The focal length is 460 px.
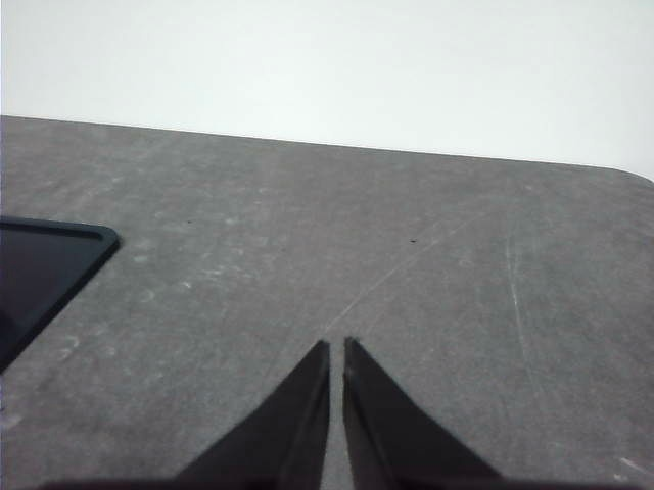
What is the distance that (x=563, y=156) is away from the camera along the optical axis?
0.689 meters

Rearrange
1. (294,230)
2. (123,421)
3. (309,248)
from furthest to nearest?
(294,230) → (309,248) → (123,421)

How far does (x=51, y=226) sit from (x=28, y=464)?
0.819 feet

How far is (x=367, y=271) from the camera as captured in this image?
1.346 feet

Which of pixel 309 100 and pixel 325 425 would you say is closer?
pixel 325 425

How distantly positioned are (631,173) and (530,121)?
18.3 centimetres

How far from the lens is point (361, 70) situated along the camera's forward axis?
0.643 meters

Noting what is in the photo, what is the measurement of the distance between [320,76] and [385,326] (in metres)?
0.429

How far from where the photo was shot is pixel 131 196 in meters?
0.499

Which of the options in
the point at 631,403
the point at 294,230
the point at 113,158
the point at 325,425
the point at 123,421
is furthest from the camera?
the point at 113,158

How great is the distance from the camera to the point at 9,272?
362 millimetres

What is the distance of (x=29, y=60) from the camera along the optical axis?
66.3 cm

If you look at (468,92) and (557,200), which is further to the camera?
(468,92)

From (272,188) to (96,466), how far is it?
0.364m

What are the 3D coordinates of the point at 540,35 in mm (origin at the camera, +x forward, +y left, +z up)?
(607, -267, 273)

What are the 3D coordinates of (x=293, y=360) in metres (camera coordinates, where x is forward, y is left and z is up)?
(0.308, 0.028, -0.078)

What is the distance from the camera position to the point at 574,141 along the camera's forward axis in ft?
2.216

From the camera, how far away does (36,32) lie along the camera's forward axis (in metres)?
0.643

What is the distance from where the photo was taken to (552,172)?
0.682 metres

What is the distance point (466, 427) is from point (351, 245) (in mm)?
213

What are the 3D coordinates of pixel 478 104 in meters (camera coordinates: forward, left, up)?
(0.656, -0.202, 0.197)

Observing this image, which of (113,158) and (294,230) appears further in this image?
(113,158)

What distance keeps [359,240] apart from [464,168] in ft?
0.932
